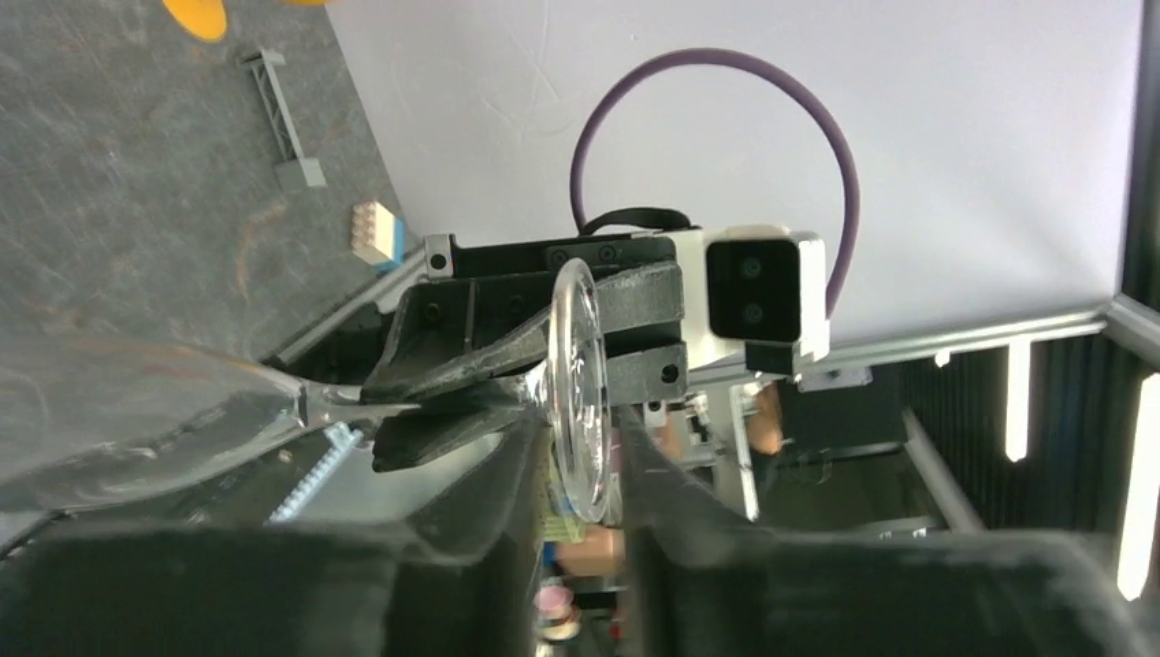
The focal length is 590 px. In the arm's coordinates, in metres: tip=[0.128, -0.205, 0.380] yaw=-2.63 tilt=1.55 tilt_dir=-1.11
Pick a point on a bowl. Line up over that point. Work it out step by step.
Bowl: at (123, 424)
Where the gripper would land: (444, 427)
Error right in the image ~ -0.031 m
Error up in the image ~ -0.001 m
Image right, in the arm's axes = (cos(yaw), sin(yaw)) = (cos(-2.63), sin(-2.63)) = (-0.872, -0.490)
Image up, in the arm's axes = (-sin(yaw), cos(yaw)) = (0.490, -0.872)
Move = error right * image right + error up * image up = -0.031 * (-0.872, -0.490) + (-0.001) * (0.490, -0.872) = (0.027, 0.016) m
New position = tip + move = (0.128, -0.205) + (0.027, 0.016) = (0.155, -0.189) m
Distance to move = sqrt(0.027**2 + 0.016**2) = 0.031 m
Already lined up (within 0.02 m)? 0.031 >= 0.02, so no
